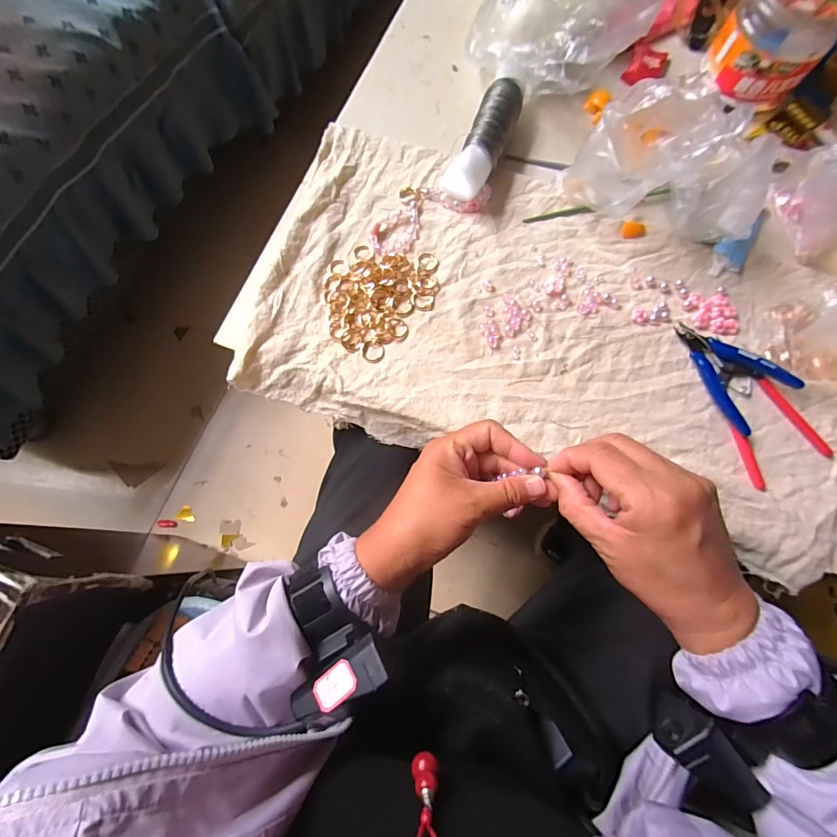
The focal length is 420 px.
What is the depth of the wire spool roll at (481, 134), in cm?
46.2
